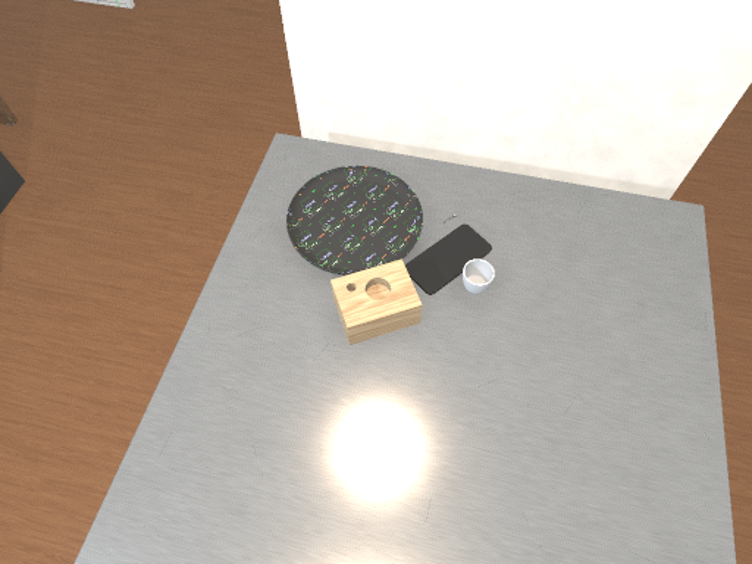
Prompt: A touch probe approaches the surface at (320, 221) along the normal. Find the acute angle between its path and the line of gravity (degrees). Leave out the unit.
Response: 0

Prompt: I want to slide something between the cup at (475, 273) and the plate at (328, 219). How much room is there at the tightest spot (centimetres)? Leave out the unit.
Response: 9.7

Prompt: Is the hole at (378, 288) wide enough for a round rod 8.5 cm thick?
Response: No.

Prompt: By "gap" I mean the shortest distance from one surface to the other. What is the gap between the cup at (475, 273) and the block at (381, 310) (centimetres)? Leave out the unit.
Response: 9.2

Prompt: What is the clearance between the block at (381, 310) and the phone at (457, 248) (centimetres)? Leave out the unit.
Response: 1.4

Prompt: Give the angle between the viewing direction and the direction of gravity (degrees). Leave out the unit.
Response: 31

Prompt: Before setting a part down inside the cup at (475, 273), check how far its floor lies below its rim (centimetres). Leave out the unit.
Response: 3.7

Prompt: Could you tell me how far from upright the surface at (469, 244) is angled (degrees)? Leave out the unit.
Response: 90

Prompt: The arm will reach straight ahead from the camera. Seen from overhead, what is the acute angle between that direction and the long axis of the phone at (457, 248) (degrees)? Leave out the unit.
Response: 51

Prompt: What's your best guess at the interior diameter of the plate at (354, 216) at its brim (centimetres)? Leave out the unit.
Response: 24.3

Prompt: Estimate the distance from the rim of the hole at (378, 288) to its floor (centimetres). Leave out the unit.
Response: 2.1

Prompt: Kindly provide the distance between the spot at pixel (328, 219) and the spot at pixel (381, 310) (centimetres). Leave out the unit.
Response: 24.8

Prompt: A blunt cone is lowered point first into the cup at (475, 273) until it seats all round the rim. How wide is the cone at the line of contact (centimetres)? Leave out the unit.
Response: 4.8

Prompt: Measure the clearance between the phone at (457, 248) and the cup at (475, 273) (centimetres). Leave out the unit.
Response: 0.9

